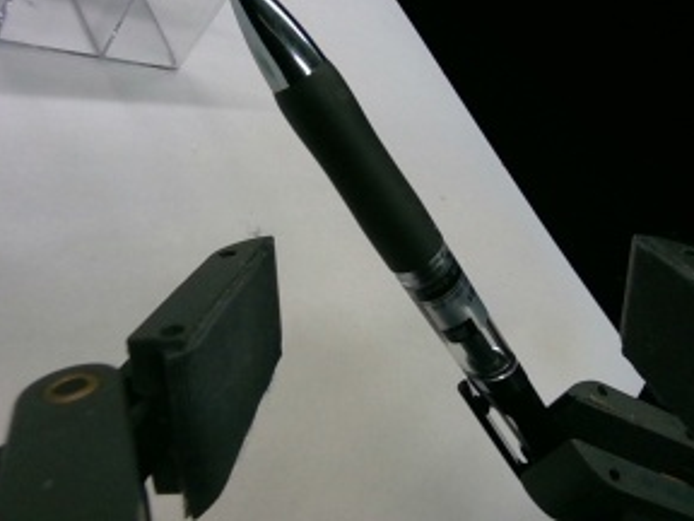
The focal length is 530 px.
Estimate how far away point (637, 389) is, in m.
0.48
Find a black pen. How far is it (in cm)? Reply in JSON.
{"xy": [316, 104], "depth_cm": 8.0}
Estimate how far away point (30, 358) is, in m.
0.16
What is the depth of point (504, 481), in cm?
28.5
